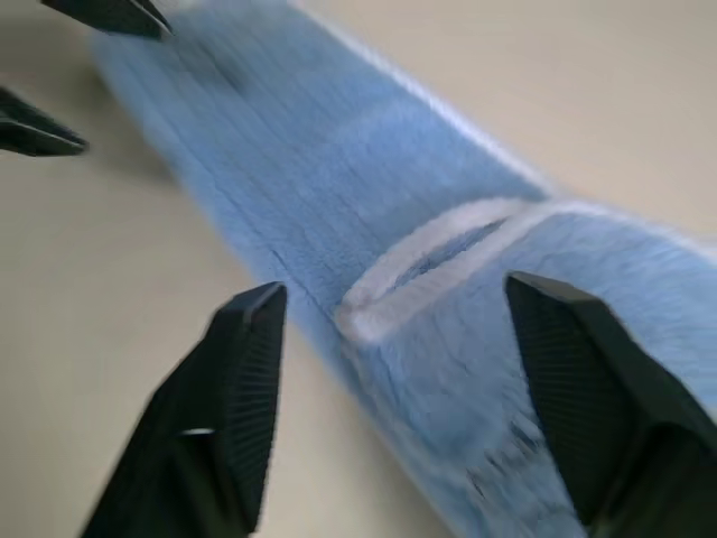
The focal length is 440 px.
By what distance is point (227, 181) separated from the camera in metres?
0.18

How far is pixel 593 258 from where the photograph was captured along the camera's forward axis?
157 millimetres

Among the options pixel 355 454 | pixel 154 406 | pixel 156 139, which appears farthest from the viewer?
pixel 156 139

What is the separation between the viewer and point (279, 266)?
0.16 m

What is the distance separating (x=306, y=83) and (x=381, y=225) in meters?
0.09

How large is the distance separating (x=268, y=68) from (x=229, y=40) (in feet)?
0.10

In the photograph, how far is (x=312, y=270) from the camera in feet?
0.52

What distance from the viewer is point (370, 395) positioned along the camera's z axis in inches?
5.35

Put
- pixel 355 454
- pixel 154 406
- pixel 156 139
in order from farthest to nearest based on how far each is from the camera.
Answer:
pixel 156 139
pixel 355 454
pixel 154 406

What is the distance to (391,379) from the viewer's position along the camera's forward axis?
136mm

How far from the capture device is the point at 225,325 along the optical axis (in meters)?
0.08

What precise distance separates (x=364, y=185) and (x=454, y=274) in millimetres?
53

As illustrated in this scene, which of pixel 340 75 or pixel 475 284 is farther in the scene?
pixel 340 75

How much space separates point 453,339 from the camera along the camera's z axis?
0.14 meters

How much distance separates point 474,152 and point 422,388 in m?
0.11

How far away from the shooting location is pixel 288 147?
18.8 centimetres

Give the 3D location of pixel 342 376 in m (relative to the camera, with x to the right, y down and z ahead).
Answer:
(-0.003, 0.034, 0.141)

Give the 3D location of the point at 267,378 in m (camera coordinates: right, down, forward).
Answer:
(-0.015, 0.020, 0.080)

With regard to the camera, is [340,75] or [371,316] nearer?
[371,316]

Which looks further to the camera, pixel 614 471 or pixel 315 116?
pixel 315 116

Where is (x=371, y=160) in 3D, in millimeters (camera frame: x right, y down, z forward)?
(8, -45, 185)

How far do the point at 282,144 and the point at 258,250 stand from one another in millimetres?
53

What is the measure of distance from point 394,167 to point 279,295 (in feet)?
0.34
